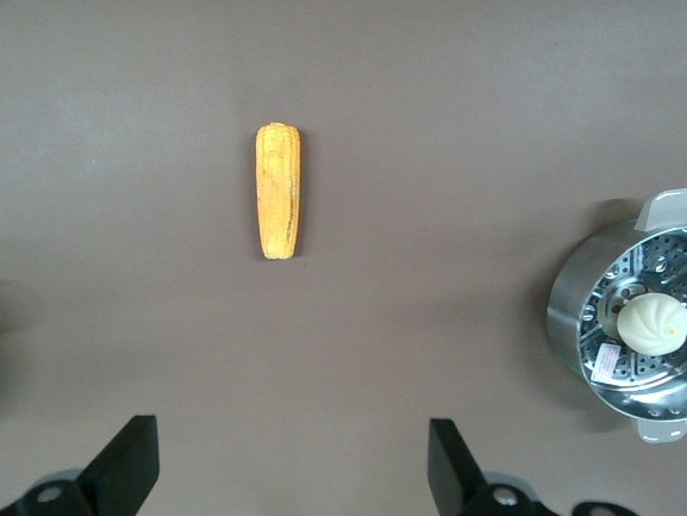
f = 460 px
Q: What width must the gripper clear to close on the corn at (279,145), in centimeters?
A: About 4.7 cm, judging by the image.
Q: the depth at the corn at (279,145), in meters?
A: It's roughly 0.506 m from the lens.
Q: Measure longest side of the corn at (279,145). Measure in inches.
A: Best guess, 6.0 in.
